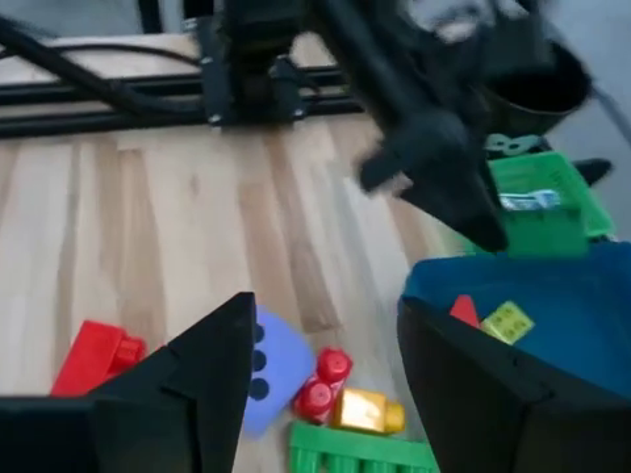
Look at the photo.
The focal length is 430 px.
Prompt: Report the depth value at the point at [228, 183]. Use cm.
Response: 50.0 cm

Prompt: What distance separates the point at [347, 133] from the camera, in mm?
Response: 569 mm

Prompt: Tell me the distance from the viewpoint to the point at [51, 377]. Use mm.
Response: 366 mm

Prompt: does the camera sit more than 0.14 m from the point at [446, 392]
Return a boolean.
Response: False

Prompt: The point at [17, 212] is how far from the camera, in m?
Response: 0.440 m

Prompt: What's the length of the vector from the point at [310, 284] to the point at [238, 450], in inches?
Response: 6.8 in

